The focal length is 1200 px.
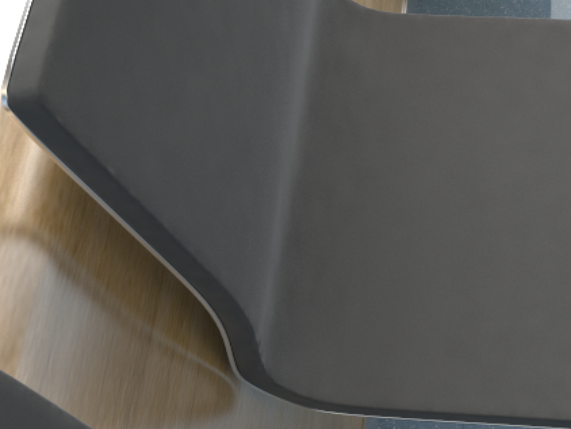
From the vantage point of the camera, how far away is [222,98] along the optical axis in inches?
39.5

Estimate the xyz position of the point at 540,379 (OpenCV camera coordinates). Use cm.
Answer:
(25, 16, 119)

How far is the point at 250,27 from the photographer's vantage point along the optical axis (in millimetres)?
1065

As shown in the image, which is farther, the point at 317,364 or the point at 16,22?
the point at 317,364

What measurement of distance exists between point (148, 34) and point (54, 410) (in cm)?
29

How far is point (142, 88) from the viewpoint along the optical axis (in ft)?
2.90

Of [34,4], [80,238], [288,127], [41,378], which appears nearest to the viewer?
[34,4]

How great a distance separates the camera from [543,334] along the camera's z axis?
121cm

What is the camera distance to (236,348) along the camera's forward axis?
1099 mm

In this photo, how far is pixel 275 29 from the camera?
3.67 ft

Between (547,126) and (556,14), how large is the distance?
633 mm

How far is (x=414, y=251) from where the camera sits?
128cm

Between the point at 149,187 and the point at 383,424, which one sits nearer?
the point at 149,187

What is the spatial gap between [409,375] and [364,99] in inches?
13.1

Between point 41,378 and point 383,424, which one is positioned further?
point 383,424

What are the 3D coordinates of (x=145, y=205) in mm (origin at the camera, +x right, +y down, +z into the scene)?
(-100, -7, 876)

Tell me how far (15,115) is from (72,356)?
0.21 m

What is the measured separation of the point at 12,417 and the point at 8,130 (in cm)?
25

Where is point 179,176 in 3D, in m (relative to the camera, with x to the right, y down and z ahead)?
(-0.08, -0.03, 0.93)

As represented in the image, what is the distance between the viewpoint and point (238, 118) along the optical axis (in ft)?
3.38

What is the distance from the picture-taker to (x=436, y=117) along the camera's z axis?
4.43 ft

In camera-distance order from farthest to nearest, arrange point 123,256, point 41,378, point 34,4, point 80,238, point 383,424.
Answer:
point 383,424, point 123,256, point 80,238, point 41,378, point 34,4

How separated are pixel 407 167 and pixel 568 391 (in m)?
0.31
